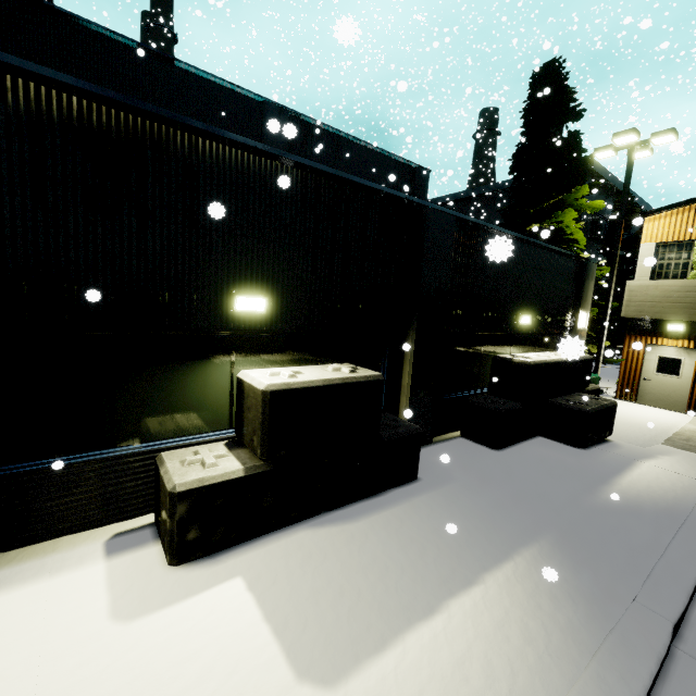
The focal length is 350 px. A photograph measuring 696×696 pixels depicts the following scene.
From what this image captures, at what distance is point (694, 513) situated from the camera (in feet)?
18.3

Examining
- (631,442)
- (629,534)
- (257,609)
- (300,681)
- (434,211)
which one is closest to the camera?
(300,681)

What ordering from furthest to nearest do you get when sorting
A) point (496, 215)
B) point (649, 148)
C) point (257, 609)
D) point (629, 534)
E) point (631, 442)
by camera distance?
point (496, 215) → point (649, 148) → point (631, 442) → point (629, 534) → point (257, 609)

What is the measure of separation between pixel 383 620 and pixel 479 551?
5.49ft

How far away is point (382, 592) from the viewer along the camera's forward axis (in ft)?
12.0

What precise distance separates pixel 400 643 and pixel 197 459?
2.84 metres

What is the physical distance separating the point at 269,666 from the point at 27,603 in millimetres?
2387

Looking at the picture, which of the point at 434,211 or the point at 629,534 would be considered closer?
the point at 629,534

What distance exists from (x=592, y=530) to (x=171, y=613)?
545 cm

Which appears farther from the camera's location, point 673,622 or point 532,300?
point 532,300

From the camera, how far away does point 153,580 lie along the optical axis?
3.59 m

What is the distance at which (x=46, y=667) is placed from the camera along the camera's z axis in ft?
8.93

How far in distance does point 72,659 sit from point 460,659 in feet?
10.5

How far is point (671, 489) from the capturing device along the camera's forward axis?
641cm

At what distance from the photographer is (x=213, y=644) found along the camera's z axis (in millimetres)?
2982

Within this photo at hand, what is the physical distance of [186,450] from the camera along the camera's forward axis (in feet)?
14.7

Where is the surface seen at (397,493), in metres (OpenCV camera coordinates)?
(0.80, 2.35, 5.63)

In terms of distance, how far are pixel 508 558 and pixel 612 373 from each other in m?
22.7

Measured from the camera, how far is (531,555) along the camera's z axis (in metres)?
4.38

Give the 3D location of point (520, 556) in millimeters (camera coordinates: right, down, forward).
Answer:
(2150, 2597, 4340)

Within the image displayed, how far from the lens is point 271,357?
218 inches

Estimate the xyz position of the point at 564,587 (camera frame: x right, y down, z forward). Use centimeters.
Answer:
(242, 267, 388)

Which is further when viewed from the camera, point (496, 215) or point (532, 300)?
point (496, 215)
